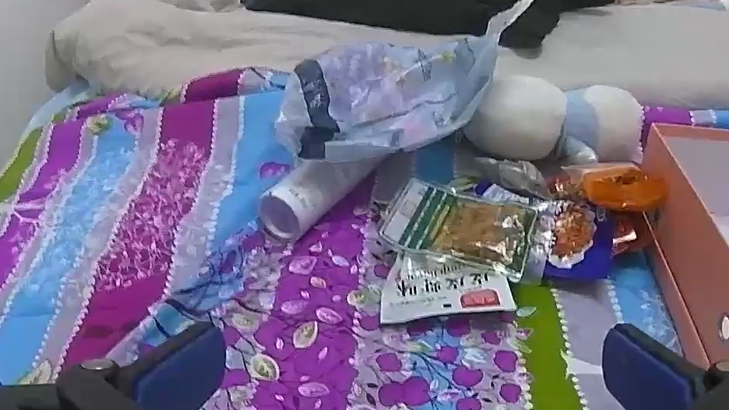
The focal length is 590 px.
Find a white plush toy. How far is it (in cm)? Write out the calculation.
Pixel: (522, 120)
Opposite edges: (551, 155), (555, 85)
Apparent span = sqrt((555 - 551)^2 + (155 - 85)^2) = 70 px
Physical span: about 8.6 cm
Depth = focal length * physical span / apparent span = 590 * 8.6 / 70 = 72.5 cm
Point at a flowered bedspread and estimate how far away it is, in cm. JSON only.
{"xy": [115, 233], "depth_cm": 56.1}
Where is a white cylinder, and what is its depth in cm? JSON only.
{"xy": [297, 201], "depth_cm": 57.5}
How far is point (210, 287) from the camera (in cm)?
51.0
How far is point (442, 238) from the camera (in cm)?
56.5
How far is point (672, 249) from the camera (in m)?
0.528
